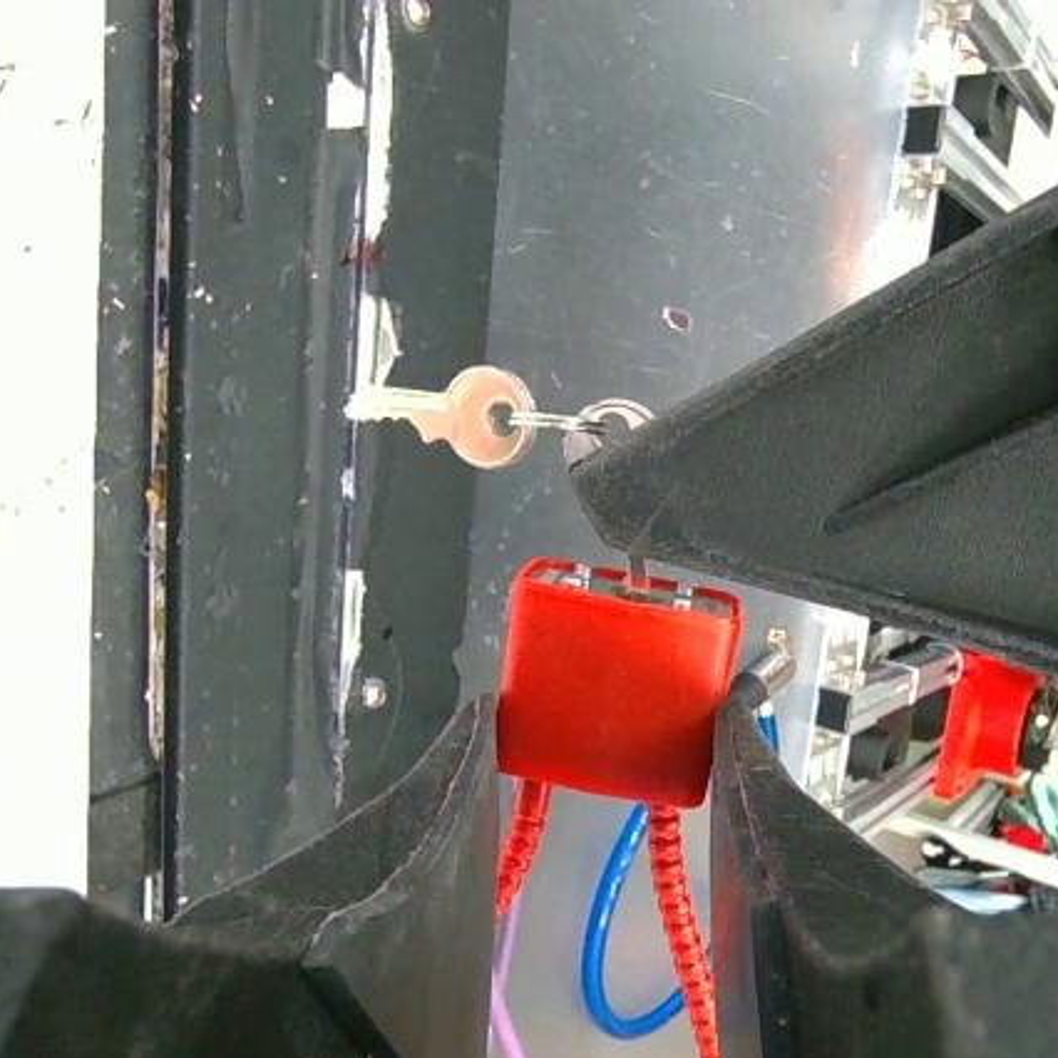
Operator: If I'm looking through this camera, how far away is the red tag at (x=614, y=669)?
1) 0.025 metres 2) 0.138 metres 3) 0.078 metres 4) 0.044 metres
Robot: 2) 0.138 metres
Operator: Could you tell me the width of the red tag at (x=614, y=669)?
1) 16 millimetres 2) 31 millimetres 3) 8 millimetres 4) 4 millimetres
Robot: 2) 31 millimetres
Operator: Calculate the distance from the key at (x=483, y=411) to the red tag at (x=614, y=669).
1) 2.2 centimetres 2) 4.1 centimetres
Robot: 2) 4.1 centimetres
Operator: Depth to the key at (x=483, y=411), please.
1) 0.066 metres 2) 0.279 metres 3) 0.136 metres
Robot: 3) 0.136 metres
